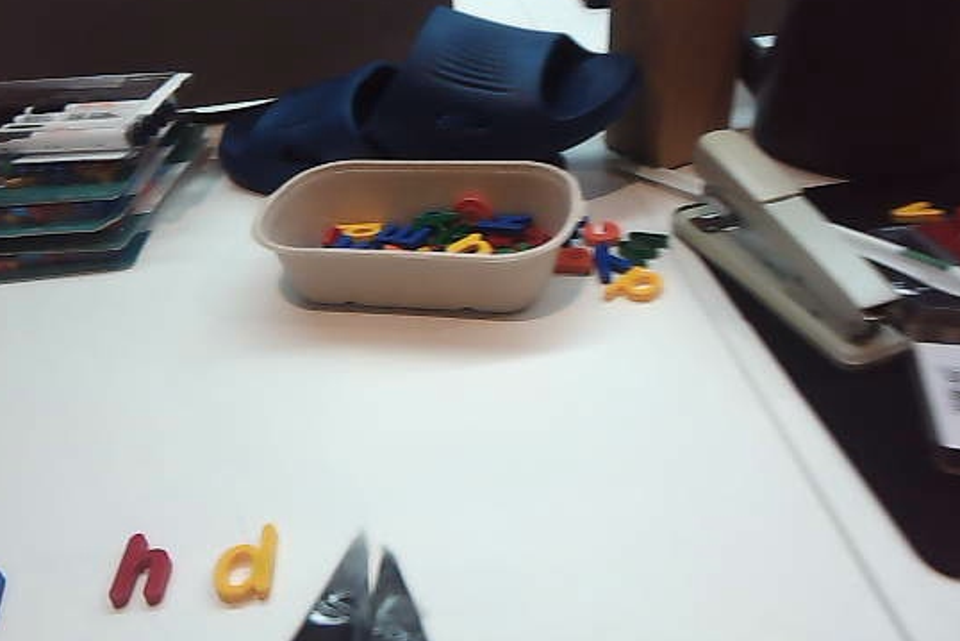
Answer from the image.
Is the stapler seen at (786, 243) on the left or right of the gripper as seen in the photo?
right
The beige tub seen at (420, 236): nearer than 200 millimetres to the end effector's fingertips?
no
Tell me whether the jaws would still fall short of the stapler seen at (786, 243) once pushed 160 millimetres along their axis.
yes
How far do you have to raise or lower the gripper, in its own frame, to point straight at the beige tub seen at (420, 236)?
173 millimetres down
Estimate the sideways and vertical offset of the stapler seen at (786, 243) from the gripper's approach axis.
178 millimetres right, 132 millimetres down
